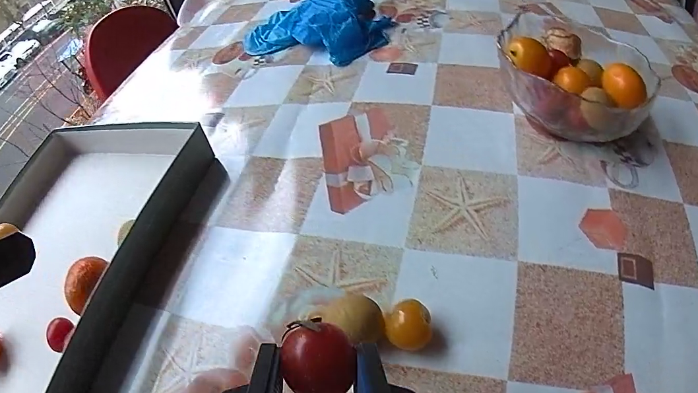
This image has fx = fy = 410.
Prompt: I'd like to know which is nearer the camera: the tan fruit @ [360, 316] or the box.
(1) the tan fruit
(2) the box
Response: 1

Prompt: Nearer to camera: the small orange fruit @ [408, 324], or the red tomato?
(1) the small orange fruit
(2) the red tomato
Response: 2

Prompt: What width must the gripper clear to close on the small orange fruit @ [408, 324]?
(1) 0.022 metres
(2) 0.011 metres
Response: 1

